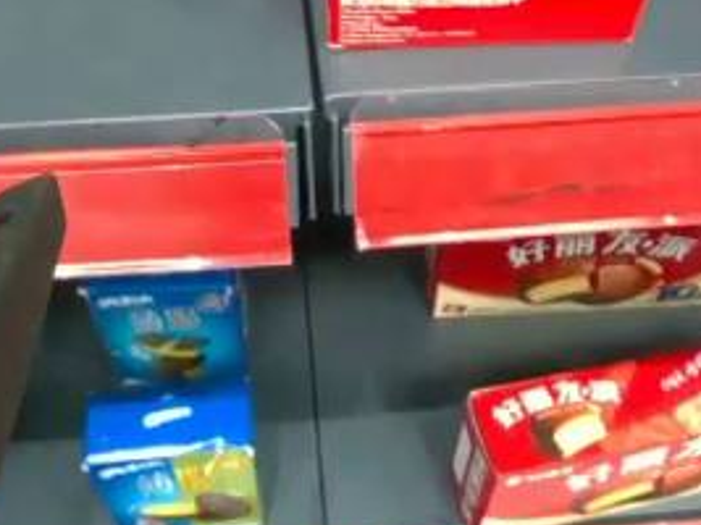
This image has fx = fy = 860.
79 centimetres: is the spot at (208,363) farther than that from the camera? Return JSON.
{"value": false}
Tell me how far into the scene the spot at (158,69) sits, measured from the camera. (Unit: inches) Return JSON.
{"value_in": 10.3}
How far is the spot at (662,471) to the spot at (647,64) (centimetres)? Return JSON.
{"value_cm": 35.7}
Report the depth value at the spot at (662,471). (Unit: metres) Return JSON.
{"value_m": 0.539}
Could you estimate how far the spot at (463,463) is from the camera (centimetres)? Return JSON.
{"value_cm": 56.3}
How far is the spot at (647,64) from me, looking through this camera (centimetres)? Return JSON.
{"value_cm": 25.5}
